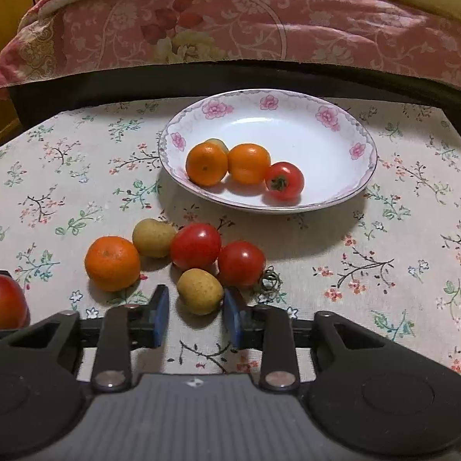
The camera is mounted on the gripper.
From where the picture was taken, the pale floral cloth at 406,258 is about 166 mm away.
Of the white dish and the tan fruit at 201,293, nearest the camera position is the tan fruit.
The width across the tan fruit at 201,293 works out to 21 mm.
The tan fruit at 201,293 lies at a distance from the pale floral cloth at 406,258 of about 151 mm.
